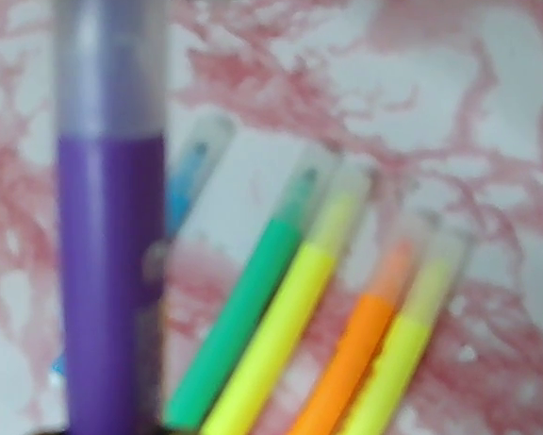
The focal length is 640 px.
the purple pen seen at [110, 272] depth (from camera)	0.077 m
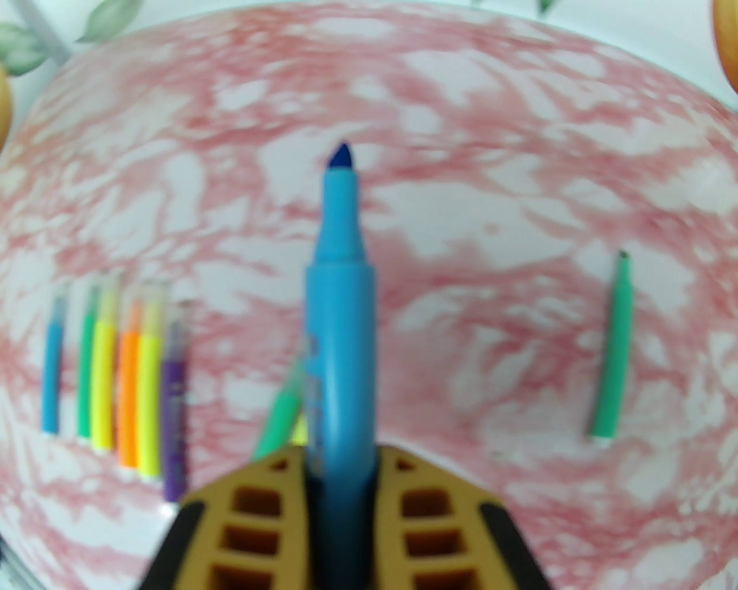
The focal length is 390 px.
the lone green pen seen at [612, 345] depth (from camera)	0.178 m
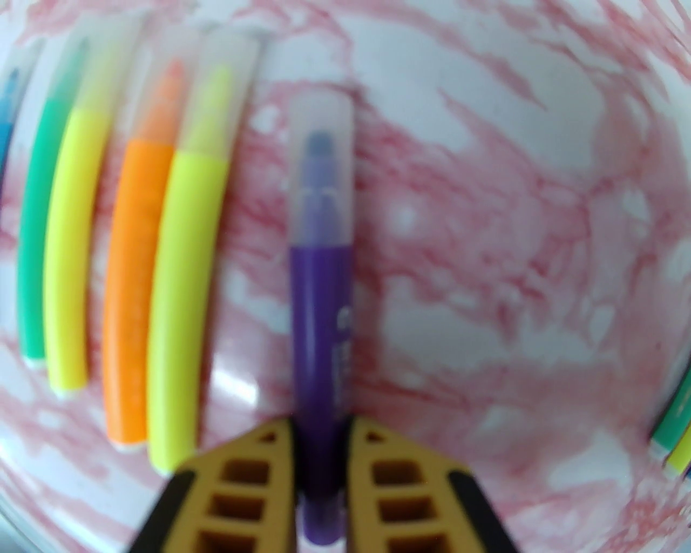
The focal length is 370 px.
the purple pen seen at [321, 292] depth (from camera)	0.078 m
